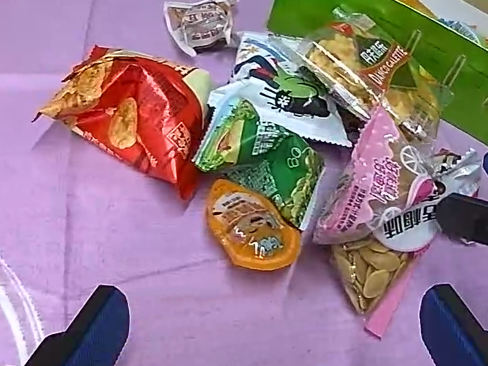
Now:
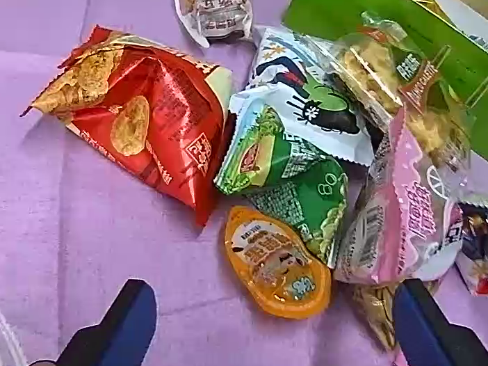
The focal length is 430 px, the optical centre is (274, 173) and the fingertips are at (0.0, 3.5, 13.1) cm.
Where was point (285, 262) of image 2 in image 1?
[255, 223]
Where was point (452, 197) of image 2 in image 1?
[423, 172]
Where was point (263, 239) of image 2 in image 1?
[239, 205]
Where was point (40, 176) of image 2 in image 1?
[49, 170]
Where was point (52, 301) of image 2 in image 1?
[59, 267]
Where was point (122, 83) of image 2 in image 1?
[112, 88]
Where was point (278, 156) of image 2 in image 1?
[246, 136]
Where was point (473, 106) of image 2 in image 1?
[451, 85]
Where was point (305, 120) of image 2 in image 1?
[278, 108]
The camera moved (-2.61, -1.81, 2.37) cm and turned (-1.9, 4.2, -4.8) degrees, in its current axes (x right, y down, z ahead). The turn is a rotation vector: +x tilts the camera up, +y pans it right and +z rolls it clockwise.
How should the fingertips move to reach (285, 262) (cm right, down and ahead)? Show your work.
In image 1: (255, 223)
Lens distortion: small
Without the rotation = (255, 223) rotated by (1.9, -4.2, 4.8) degrees = (220, 206)
Parallax in x = 220 - 285 = -65 px
Pixels from centre = 220 - 274 = -54 px
Depth = (focal length * move right - pixels from centre * move ahead) / parallax = (430 * (-2.61) - (-54) * 2.37) / (-65) = (-1122.3 - (-127.98)) / (-65) = -994.32 / (-65) = 15.3 cm
Right of the camera = (x - centre x) * depth / focal length = (285 - 274) * 15.3 / 430 = 0.4 cm
Down from the camera = (y - centre y) * depth / focal length = (262 - 173) * 15.3 / 430 = 3.2 cm
From the fingertips = (right, down, depth) - fingertips = (0.4, 3.2, 15.3) - (0.0, 3.5, 13.1) = (0.4, -0.3, 2.2) cm
If I closed now, would that point be between the fingertips? no
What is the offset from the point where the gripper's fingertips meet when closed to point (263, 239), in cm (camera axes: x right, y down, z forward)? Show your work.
In image 1: (239, 205)
Lens distortion: small
Without the rotation = (239, 205) rotated by (1.9, -4.2, 4.8) degrees = (205, 187)
Parallax in x = 205 - 263 = -58 px
Pixels from centre = 205 - 274 = -69 px
Depth = (focal length * move right - pixels from centre * move ahead) / parallax = (430 * (-2.61) - (-69) * 2.37) / (-58) = (-1122.3 - (-163.53)) / (-58) = -958.77 / (-58) = 16.5 cm
Right of the camera = (x - centre x) * depth / focal length = (263 - 274) * 16.5 / 430 = -0.4 cm
Down from the camera = (y - centre y) * depth / focal length = (239 - 173) * 16.5 / 430 = 2.5 cm
From the fingertips = (right, down, depth) - fingertips = (-0.4, 2.5, 16.5) - (0.0, 3.5, 13.1) = (-0.4, -1.0, 3.4) cm
If I closed now, would that point be between the fingertips? no
